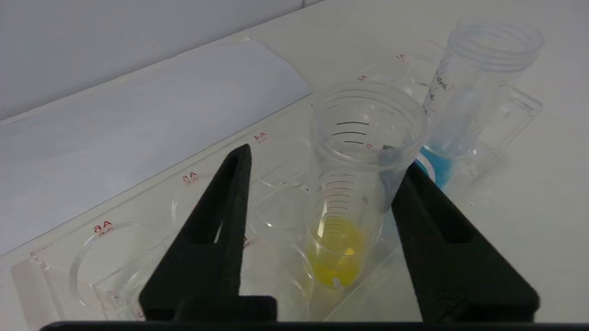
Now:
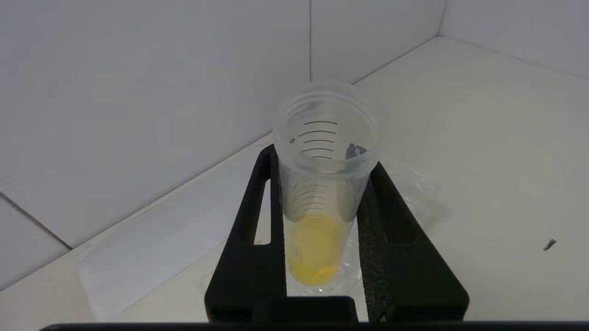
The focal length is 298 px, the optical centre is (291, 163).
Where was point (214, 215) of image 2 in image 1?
[132, 139]
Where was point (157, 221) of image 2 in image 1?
[26, 140]
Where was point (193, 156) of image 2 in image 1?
[103, 38]
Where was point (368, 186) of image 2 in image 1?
on the gripper
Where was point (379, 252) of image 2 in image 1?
on the gripper
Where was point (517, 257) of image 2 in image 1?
out of view
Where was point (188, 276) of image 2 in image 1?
[65, 239]
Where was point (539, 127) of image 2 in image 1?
out of view
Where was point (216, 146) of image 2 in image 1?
[148, 32]
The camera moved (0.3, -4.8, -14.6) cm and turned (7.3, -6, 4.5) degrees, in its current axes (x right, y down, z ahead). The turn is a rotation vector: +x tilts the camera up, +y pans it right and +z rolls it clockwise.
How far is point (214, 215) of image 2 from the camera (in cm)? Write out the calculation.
In image 1: (132, 139)
Lens distortion: small
Corrected for the turn = (132, 139) rotated by (-7.3, 6, -4.5) degrees = (170, 188)
Parallax in x = 170 − 214 = -44 px
Pixels from centre = 170 − 291 = -121 px
Depth = (focal length × move right − pixels from centre × move ahead) / parallax = (298 × 0.3 − (-121) × (-14.6)) / (-44) = (89.4 − 1766.6) / (-44) = -1677.2 / (-44) = 38.1 cm
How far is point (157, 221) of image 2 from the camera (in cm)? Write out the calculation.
In image 1: (26, 140)
Lens distortion: small
Corrected for the turn = (26, 140) rotated by (-7.3, 6, -4.5) degrees = (77, 196)
Parallax in x = 77 − 157 = -80 px
Pixels from centre = 77 − 291 = -214 px
Depth = (focal length × move right − pixels from centre × move ahead) / parallax = (298 × 0.3 − (-214) × (-14.6)) / (-80) = (89.4 − 3124.4) / (-80) = -3035 / (-80) = 37.9 cm
